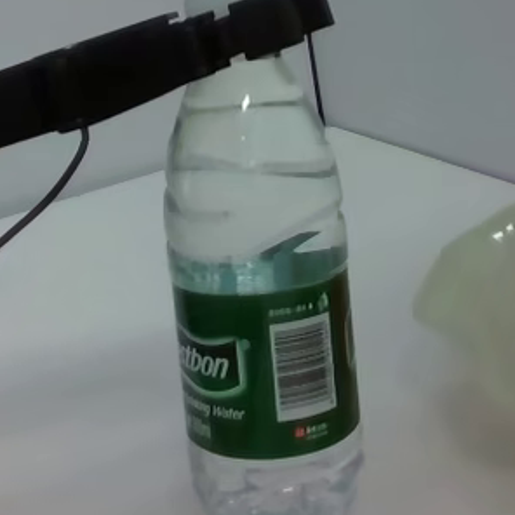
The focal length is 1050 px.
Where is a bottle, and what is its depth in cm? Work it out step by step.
Pixel: (256, 234)
Edges: (175, 305), (347, 287)
Size in pixels = √((347 − 175)² + (305 − 287)²) = 173 px
True size ≈ 6.3 cm
Distance from the camera = focal length × true size / size in pixels = 1050 × 6.3 / 173 = 38.2 cm
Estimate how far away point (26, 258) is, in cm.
75.5
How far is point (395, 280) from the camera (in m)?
0.620
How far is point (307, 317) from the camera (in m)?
0.374
